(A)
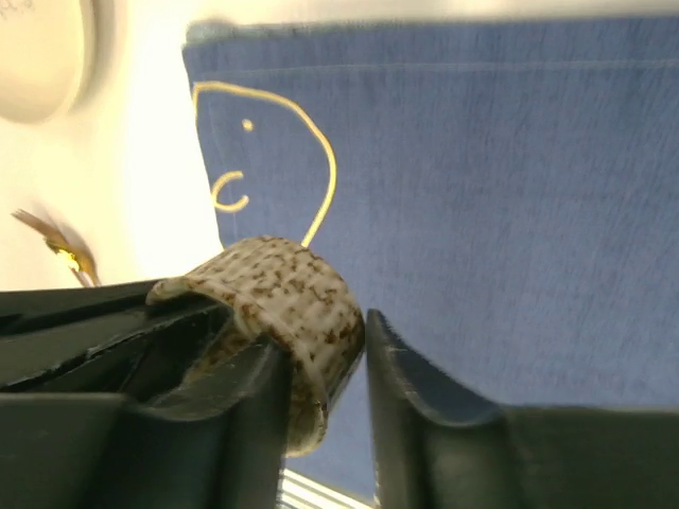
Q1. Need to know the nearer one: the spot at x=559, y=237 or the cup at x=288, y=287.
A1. The cup at x=288, y=287

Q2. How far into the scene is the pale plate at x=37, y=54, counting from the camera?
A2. 12.9 inches

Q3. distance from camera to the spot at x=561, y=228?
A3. 9.2 inches

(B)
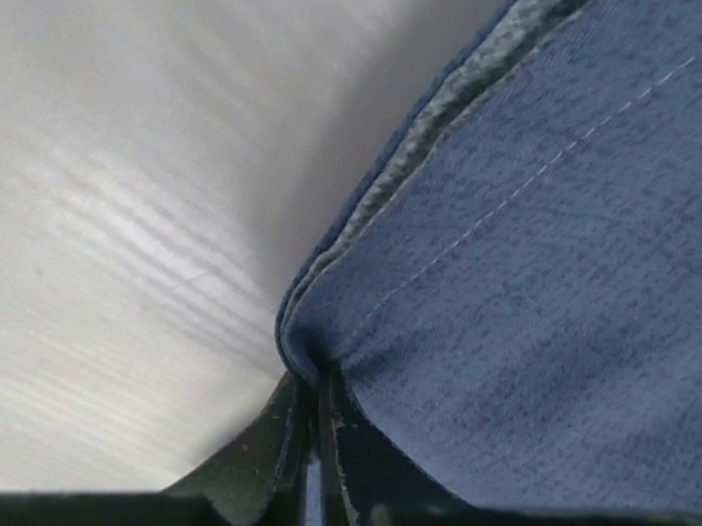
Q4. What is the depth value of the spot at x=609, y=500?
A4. 6.7 inches

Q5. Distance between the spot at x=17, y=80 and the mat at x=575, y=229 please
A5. 4.1 inches

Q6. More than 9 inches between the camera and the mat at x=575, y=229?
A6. Nope

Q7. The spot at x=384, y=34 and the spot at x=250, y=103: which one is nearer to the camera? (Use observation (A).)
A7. The spot at x=384, y=34

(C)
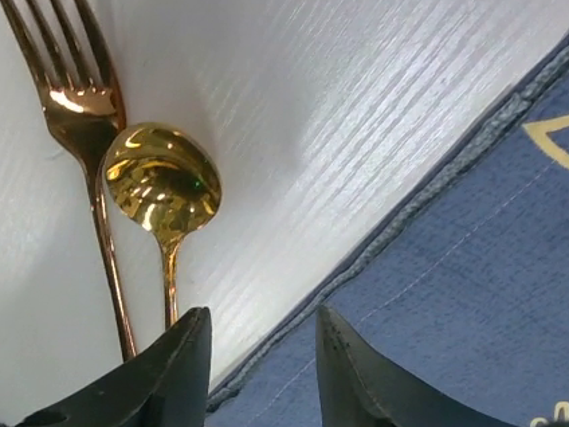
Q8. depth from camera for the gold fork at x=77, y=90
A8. 5.7 inches

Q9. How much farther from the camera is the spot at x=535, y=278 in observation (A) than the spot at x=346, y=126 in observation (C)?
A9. 3.7 inches

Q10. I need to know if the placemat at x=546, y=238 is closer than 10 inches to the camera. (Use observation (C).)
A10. Yep

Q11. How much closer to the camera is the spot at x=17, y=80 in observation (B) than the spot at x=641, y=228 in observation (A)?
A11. 4.7 inches

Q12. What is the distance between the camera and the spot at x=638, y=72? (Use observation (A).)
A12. 7.4 inches

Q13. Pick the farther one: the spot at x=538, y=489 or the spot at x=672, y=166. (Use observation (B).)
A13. The spot at x=538, y=489

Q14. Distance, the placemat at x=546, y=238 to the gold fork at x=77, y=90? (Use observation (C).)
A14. 6.2 inches

